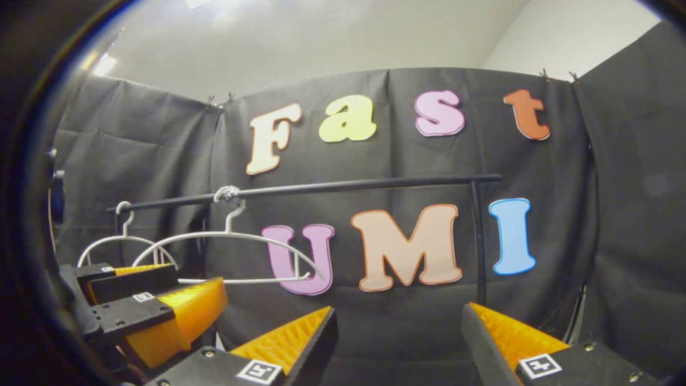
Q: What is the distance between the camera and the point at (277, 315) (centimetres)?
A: 79.2 centimetres, roughly.
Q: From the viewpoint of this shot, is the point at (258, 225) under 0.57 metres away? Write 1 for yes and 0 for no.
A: 0
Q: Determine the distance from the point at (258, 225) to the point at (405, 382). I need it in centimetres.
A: About 91.2 centimetres apart.
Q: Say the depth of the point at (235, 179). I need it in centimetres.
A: About 100.7 centimetres from the camera.
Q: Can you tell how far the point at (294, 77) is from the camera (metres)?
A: The depth is 1.224 metres.
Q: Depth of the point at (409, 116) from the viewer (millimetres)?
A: Somewhere near 860 millimetres.
